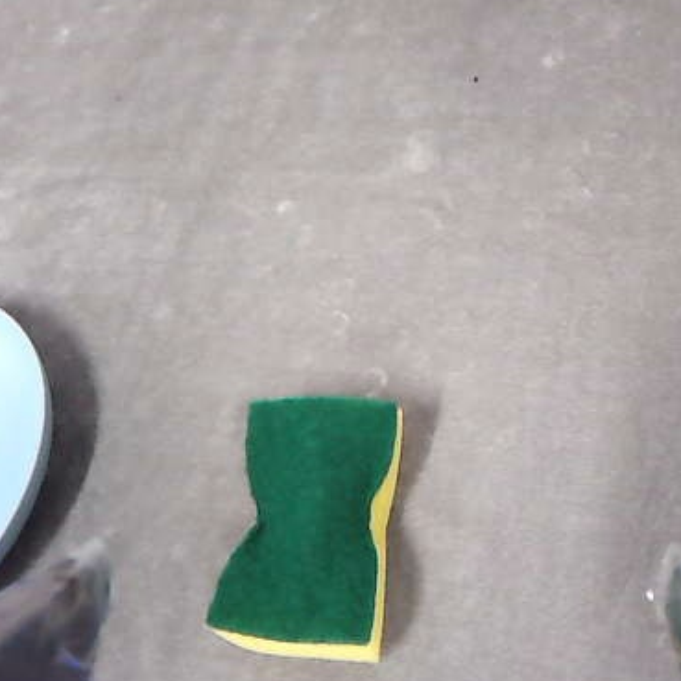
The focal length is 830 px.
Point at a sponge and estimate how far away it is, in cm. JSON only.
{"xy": [303, 585], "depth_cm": 31.3}
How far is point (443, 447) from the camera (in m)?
0.360
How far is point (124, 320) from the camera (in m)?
0.436
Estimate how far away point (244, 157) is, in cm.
46.6
